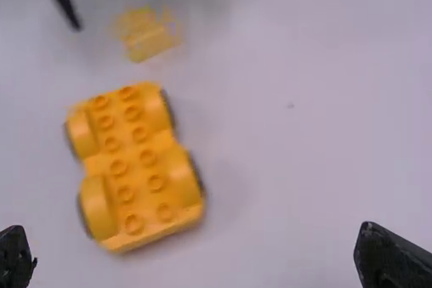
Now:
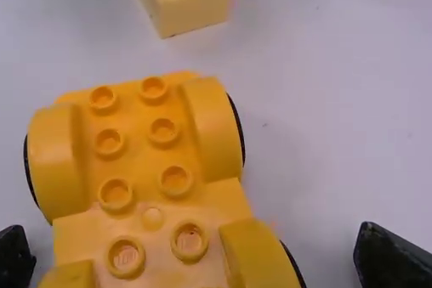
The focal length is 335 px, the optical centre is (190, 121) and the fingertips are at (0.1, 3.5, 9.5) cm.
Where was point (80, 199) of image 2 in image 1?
[95, 148]
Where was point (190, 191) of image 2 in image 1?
[146, 137]
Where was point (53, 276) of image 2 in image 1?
[86, 179]
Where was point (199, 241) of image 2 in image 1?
[151, 157]
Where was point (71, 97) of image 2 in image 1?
[84, 103]
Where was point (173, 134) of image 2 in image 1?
[136, 113]
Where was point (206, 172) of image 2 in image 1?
[152, 128]
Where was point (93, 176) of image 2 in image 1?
[100, 137]
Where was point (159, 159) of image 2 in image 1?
[130, 125]
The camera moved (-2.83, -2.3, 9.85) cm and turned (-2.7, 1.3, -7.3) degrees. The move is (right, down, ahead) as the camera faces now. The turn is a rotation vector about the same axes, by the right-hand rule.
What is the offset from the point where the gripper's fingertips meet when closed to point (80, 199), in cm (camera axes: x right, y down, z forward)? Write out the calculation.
Match in image 1: (95, 148)
Lens distortion: small
Without the rotation = (95, 148) rotated by (2.7, -1.3, 7.3) degrees = (85, 120)
Shift in y = 120 - 199 = -79 px
Pixels from centre = 120 - 121 = -1 px
Depth = (focal length * move down - pixels from centre * move ahead) / shift = (335 * (-2.3) - (-1) * 9.85) / (-79) = (-770.5 - (-9.85)) / (-79) = -760.65 / (-79) = 9.6 cm
Right of the camera = (x - centre x) * depth / focal length = (80 - 190) * 9.6 / 335 = -3.2 cm
Down from the camera = (y - centre y) * depth / focal length = (199 - 121) * 9.6 / 335 = 2.2 cm
From the fingertips = (right, down, depth) - fingertips = (-3.2, 2.2, 9.6) - (0.1, 3.5, 9.5) = (-3.3, -1.3, 0.1) cm
Between the fingers? maybe
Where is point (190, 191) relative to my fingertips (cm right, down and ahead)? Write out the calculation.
Match in image 1: (146, 137)
Lens distortion: small
Without the rotation = (146, 137) rotated by (2.7, -1.3, 7.3) degrees = (138, 115)
Shift in y = 115 - 191 = -76 px
Pixels from centre = 115 - 121 = -6 px
Depth = (focal length * move down - pixels from centre * move ahead) / shift = (335 * (-2.3) - (-6) * 9.85) / (-76) = (-770.5 - (-59.1)) / (-76) = -711.4 / (-76) = 9.4 cm
Right of the camera = (x - centre x) * depth / focal length = (190 - 190) * 9.4 / 335 = 0.0 cm
Down from the camera = (y - centre y) * depth / focal length = (191 - 121) * 9.4 / 335 = 2.0 cm
From the fingertips = (right, down, depth) - fingertips = (0.0, 2.0, 9.4) - (0.1, 3.5, 9.5) = (-0.1, -1.5, -0.1) cm
Between the fingers? maybe
